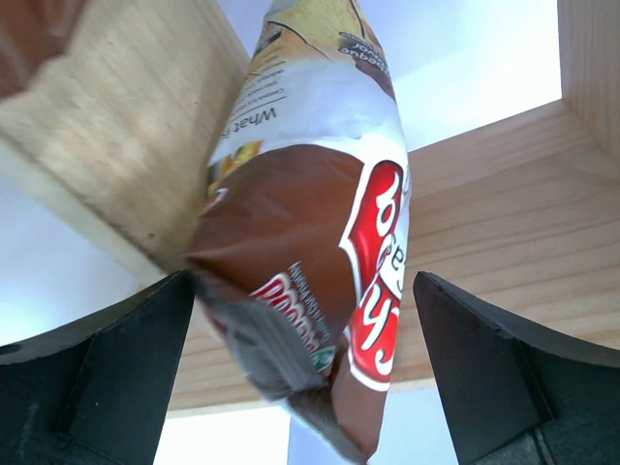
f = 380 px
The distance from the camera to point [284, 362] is 12.3 cm.
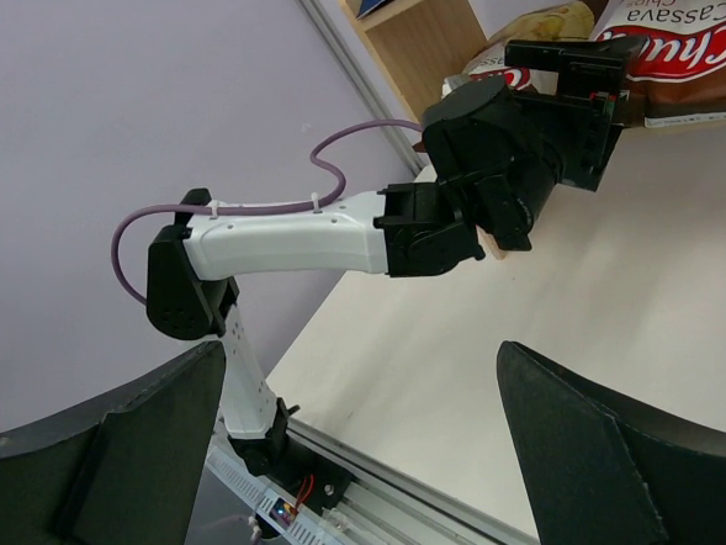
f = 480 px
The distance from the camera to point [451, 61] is 69.5 cm.
